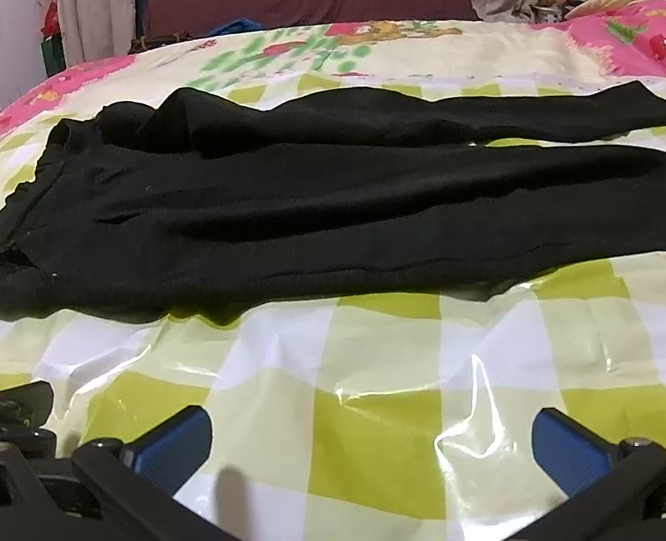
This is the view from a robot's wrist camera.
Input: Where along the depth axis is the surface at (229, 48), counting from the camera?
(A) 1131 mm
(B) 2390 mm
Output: A
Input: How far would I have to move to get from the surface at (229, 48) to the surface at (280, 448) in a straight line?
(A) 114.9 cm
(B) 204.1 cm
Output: A
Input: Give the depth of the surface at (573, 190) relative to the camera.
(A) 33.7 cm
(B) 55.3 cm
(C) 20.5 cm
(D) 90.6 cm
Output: A
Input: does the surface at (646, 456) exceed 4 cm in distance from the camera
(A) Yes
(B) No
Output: A
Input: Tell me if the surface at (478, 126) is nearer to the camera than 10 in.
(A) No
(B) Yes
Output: A
